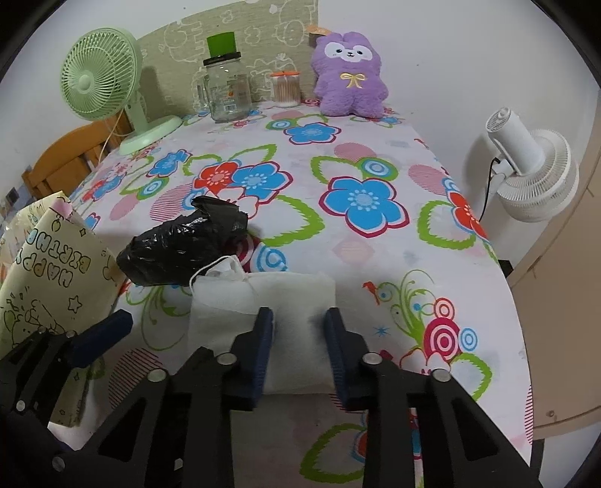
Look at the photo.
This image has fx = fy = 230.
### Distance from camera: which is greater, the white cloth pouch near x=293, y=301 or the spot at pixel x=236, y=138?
I'd go with the spot at pixel x=236, y=138.

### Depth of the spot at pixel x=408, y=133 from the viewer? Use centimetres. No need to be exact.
Approximately 31 centimetres.

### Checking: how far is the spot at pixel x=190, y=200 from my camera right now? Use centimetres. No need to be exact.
Around 22 centimetres.

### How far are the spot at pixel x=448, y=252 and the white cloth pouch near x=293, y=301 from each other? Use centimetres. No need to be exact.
Estimated: 13 centimetres.

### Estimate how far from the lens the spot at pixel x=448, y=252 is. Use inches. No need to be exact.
Its depth is about 6 inches.

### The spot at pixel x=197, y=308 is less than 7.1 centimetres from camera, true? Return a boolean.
False

